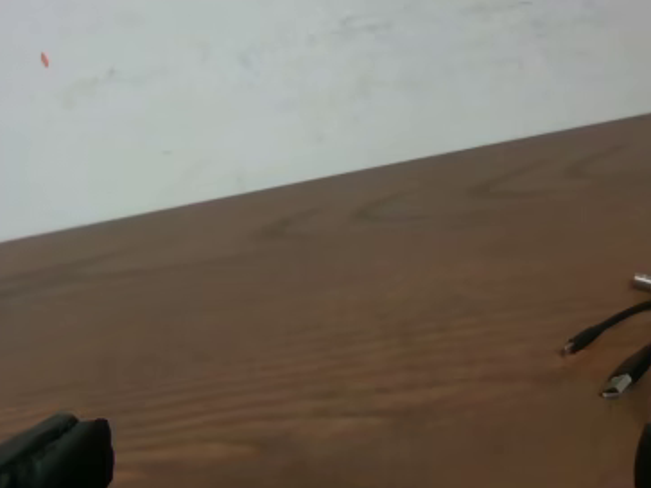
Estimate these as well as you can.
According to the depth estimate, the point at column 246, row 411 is 34.8 cm from the camera.
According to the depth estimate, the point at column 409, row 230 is 49.4 cm from the camera.
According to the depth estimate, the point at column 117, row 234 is 59.8 cm from the camera.
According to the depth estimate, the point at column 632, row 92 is 59.8 cm from the camera.
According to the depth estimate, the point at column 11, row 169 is 59.7 cm from the camera.
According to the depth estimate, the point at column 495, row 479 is 27.3 cm from the camera.
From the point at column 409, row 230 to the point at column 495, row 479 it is 25.4 cm.
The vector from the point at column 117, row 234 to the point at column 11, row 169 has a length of 11.9 cm.
